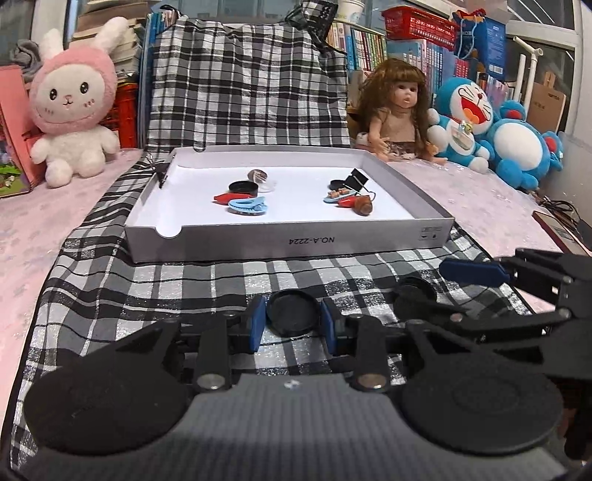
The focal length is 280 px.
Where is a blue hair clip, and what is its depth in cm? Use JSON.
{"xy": [247, 206], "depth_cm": 27.0}
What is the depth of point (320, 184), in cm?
35.9
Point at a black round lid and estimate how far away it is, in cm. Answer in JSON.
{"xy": [292, 311], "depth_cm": 16.7}
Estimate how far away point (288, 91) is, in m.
0.484
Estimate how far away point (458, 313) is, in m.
0.125
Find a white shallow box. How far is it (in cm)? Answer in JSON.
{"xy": [184, 212], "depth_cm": 26.6}
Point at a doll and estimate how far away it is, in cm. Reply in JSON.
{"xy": [393, 96], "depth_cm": 48.4}
